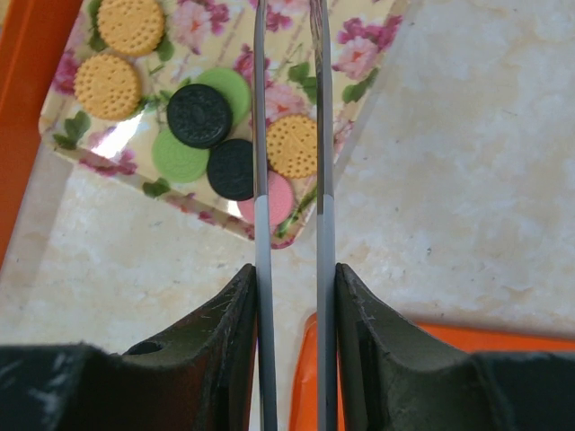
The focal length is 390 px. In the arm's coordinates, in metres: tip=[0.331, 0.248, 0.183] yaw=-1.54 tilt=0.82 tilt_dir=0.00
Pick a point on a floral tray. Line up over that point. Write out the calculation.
Floral tray: at (359, 54)
Spot straight below the gripper: (296, 235)
Gap right in the picture ≈ 0.048 m
Gap up in the picture ≈ 0.139 m
Picture right, in the arm's axes = (cos(yaw), sin(yaw)) = (cos(-1.54), sin(-1.54)) = (0.031, -1.000)
Picture up, in the arm's axes = (-sin(yaw), cos(yaw)) = (1.000, 0.031)
Move = gap right * picture right + gap up * picture up = 0.048 * (0.031, -1.000) + 0.139 * (1.000, 0.031) = (0.140, -0.044) m
Target = tip + move = (0.331, 0.248) + (0.140, -0.044) = (0.471, 0.204) m
Distance to move = sqrt(0.140^2 + (-0.044)^2) = 0.147 m
Lined up to begin with (within 0.02 m)? 0.147 >= 0.02, so no
